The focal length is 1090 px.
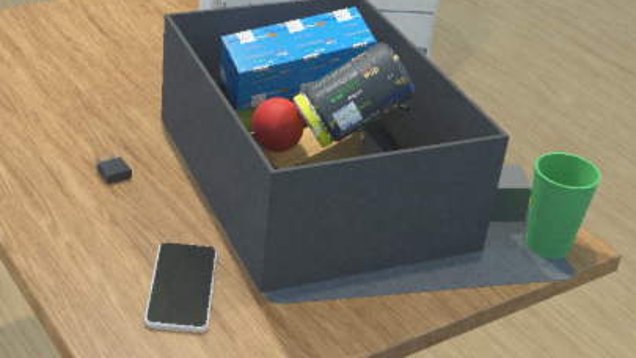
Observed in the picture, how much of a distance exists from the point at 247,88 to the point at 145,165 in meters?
0.176

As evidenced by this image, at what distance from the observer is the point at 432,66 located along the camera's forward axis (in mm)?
1427

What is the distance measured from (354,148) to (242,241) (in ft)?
0.716

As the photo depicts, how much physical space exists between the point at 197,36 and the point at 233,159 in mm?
287

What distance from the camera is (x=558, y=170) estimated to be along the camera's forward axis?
54.95 inches

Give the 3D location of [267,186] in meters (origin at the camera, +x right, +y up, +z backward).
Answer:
(-0.055, -0.008, -1.202)

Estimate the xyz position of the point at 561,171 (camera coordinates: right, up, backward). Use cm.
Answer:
(30.2, 1.0, -139.7)

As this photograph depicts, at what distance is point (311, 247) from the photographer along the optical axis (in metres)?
1.272

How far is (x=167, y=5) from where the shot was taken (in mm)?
1886

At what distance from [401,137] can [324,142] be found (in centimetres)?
24.8

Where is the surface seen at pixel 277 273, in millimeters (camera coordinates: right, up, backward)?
(-48, -110, -1273)

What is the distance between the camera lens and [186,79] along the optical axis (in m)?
1.428

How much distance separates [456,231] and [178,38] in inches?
17.29

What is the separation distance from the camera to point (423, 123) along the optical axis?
147.3cm

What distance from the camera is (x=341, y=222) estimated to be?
1.269 meters

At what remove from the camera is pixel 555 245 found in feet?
4.538

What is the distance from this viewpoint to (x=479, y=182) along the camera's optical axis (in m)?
1.324
